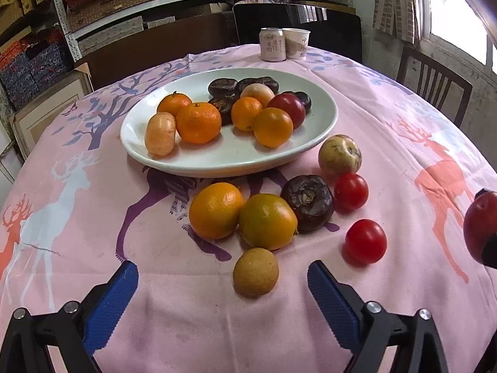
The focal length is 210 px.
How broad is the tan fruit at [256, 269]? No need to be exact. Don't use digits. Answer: twenty-six millimetres
